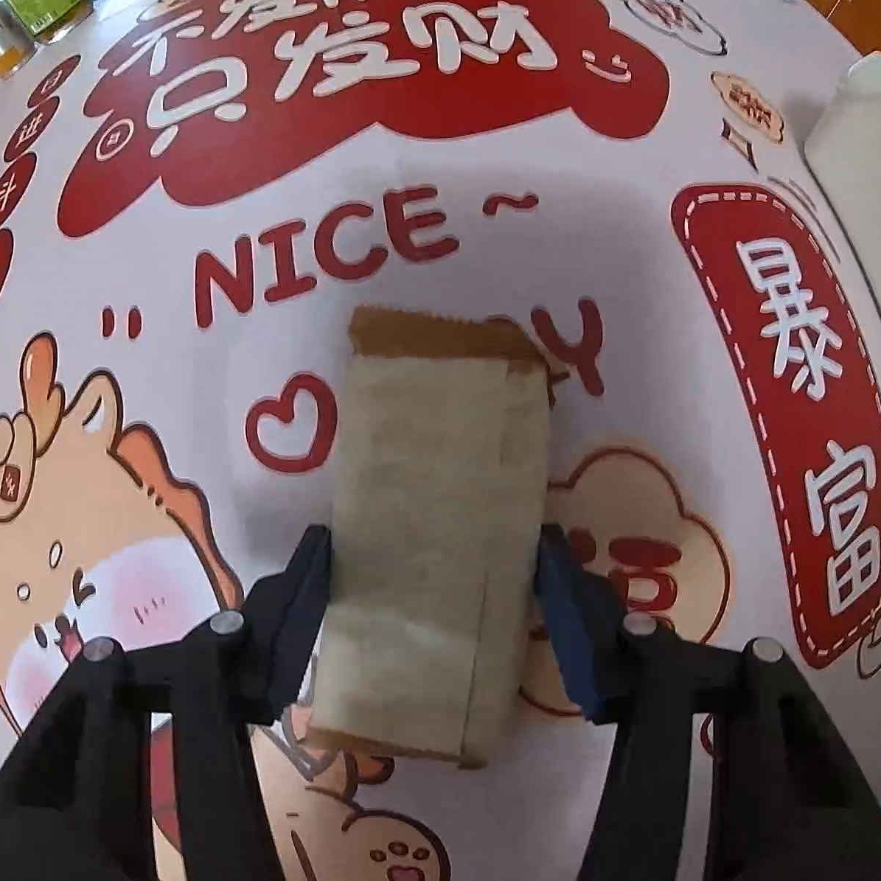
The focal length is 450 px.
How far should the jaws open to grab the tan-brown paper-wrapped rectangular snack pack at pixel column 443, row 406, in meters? 0.052 meters
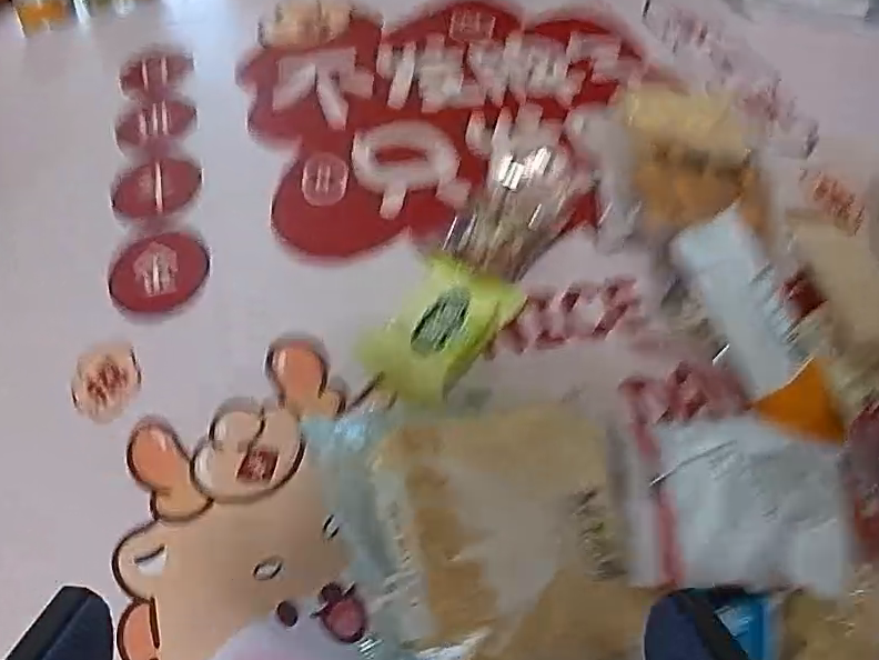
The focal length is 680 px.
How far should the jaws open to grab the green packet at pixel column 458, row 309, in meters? 0.041 meters
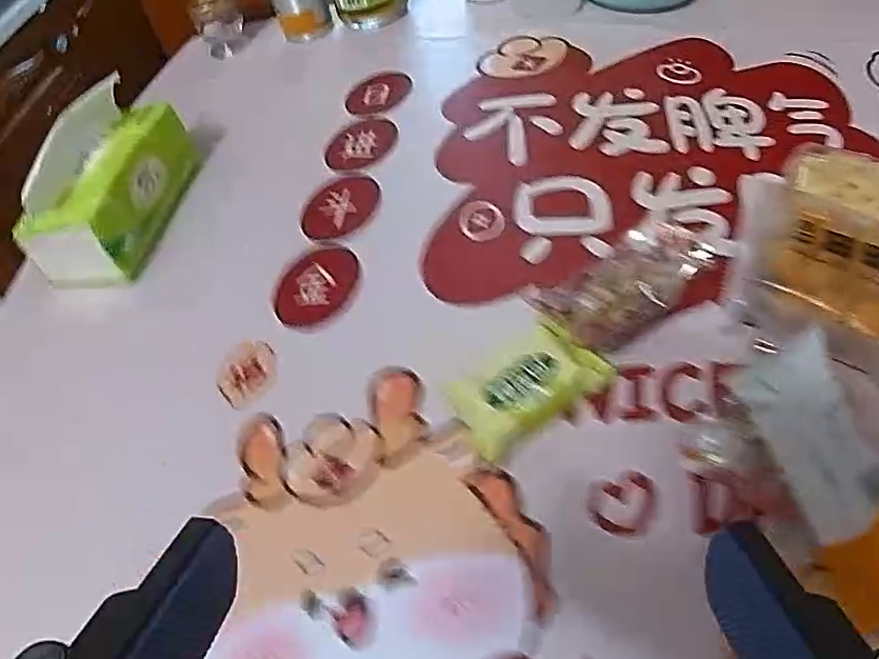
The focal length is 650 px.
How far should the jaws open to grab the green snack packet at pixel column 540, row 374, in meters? 0.039 meters
